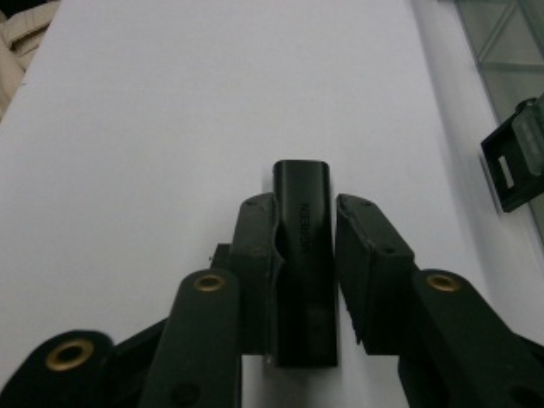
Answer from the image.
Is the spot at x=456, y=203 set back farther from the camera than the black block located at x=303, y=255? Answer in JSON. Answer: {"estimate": true}
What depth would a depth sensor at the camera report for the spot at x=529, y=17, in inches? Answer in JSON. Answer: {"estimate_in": 4.7}
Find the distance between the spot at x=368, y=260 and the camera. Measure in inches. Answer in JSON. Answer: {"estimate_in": 2.8}
